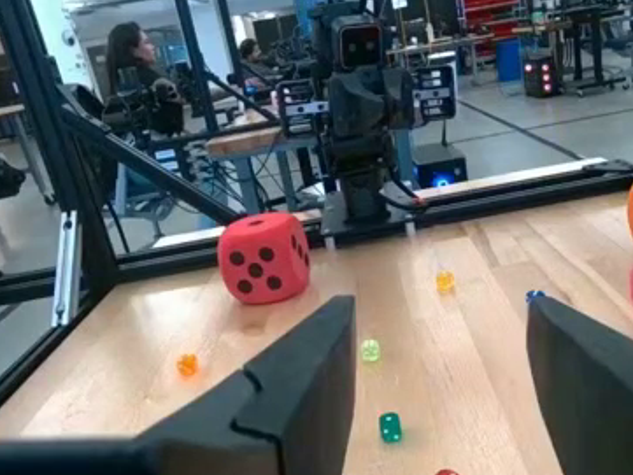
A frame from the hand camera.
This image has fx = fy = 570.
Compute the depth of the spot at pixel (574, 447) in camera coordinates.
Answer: Roughly 8cm from the viewpoint.
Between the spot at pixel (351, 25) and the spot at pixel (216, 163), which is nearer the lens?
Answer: That's the spot at pixel (351, 25).
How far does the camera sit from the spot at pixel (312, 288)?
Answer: It's roughly 64cm from the lens.
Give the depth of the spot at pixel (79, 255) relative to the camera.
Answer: That's 74cm.
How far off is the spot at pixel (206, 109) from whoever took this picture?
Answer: About 216cm from the camera.
